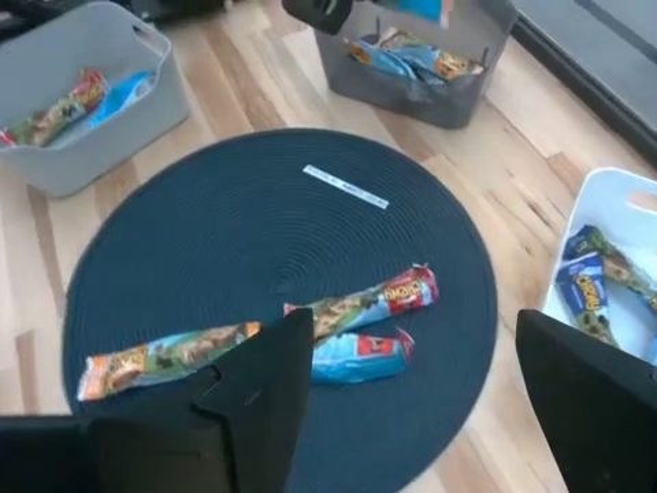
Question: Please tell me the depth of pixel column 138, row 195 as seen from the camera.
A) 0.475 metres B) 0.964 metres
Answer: A)

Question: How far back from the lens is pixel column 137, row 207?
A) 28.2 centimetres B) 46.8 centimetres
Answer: B)

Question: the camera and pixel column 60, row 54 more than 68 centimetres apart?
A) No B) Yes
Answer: A)

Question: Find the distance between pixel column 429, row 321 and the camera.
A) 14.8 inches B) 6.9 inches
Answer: A)

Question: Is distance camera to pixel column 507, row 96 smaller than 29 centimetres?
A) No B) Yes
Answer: A)

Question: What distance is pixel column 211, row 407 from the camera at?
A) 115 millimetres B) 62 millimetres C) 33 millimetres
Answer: B)

